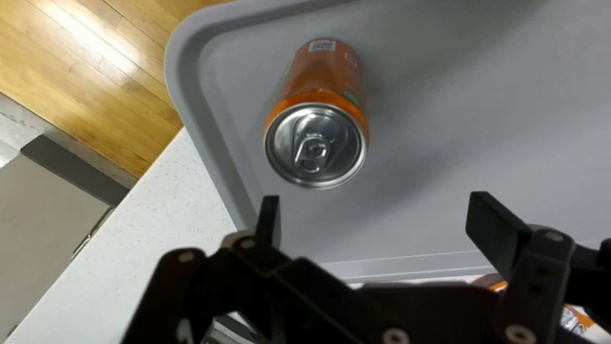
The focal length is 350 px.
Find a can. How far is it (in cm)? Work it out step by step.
Location: (317, 129)
Endpoints: (269, 113), (364, 113)
Size in the image = 364 - 269 = 95 px
Physical size ≈ 4.8 cm
Depth = focal length × physical size / size in the image = 350 × 4.8 / 95 = 17.7 cm
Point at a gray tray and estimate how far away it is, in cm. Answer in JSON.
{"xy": [489, 68], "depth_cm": 25.1}
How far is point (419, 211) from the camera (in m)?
0.338
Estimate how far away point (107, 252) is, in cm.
42.1
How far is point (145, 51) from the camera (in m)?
1.178
